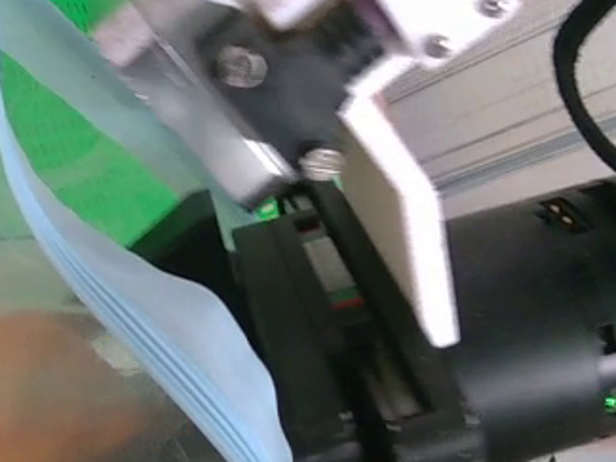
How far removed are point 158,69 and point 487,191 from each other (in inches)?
27.98

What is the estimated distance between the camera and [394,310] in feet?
0.441

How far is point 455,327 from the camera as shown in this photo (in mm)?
143

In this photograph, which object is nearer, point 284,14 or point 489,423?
point 284,14

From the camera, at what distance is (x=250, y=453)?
3.43 inches

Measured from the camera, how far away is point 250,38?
104 mm

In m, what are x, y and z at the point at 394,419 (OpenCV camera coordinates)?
(0.014, 0.030, 0.116)

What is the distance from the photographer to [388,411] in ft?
0.387

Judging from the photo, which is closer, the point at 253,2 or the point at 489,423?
the point at 253,2

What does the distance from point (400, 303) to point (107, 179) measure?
0.328 m

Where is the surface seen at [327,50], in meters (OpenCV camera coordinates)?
(0.003, -0.025, 0.105)

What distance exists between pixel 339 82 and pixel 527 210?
0.238 feet

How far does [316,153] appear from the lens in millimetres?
117

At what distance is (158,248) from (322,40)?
80 mm

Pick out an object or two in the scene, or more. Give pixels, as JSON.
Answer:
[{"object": "zipper", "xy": [145, 312]}]

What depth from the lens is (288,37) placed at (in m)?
0.104

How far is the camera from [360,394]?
0.124 meters

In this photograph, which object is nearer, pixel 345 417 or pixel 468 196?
pixel 345 417
